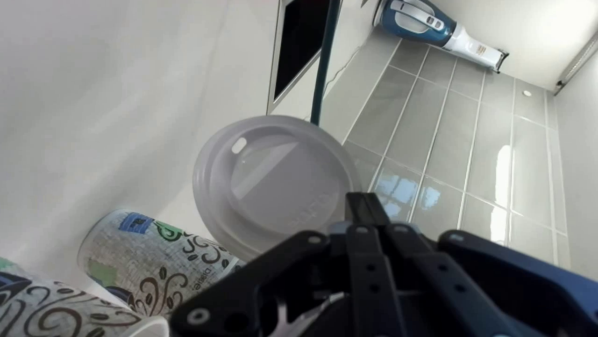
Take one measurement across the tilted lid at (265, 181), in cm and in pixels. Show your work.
True size ≈ 8.8 cm
Endpoints: (197, 208), (346, 151)
Size in pixels = sqrt((346 - 197)^2 + (208 - 151)^2) = 160 px
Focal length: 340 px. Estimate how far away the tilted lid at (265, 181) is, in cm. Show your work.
Depth = focal length * true size / size in pixels = 340 * 8.8 / 160 = 18.7 cm
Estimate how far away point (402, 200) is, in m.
0.729
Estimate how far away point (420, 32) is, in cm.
119.5
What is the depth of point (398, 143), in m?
0.854
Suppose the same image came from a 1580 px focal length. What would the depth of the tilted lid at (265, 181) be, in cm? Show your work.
Depth = focal length * true size / size in pixels = 1580 * 8.8 / 160 = 86.9 cm
